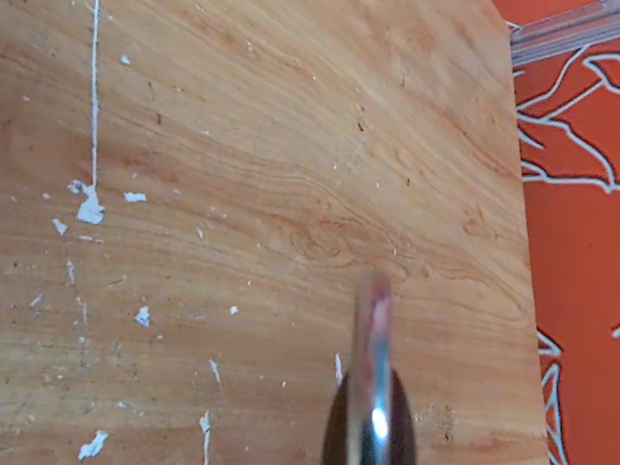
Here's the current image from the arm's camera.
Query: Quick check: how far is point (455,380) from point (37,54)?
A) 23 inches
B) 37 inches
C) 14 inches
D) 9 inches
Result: C) 14 inches
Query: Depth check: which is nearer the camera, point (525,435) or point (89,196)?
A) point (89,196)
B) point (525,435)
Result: A) point (89,196)
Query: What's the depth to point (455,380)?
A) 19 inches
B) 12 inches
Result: A) 19 inches
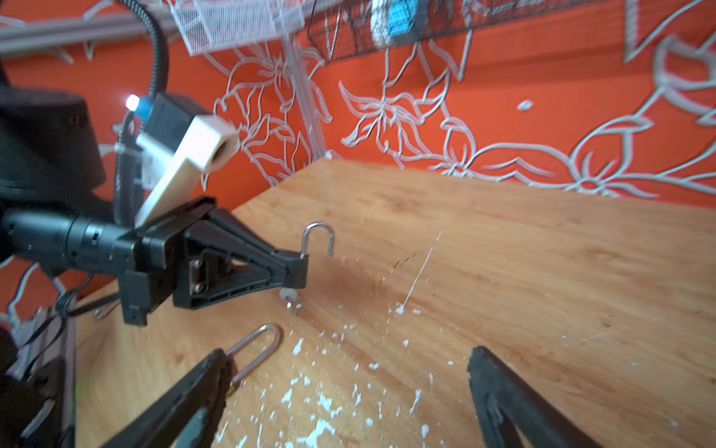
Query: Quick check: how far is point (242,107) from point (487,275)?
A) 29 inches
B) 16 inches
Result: A) 29 inches
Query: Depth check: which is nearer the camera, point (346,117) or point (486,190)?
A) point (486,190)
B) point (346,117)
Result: A) point (486,190)
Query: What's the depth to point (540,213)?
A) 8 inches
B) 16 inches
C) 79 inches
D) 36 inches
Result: B) 16 inches
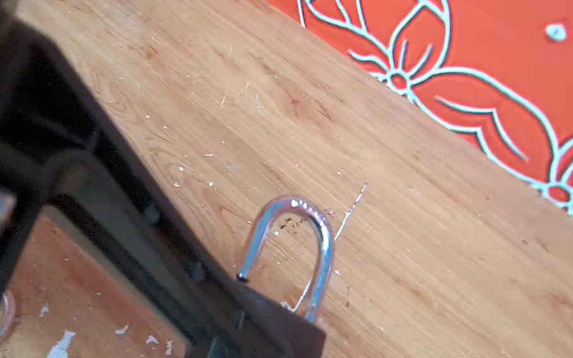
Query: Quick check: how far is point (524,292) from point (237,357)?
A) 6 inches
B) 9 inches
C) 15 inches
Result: C) 15 inches
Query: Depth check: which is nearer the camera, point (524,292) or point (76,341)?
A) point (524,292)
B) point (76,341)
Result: B) point (76,341)
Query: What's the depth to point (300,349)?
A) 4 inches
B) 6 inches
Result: A) 4 inches
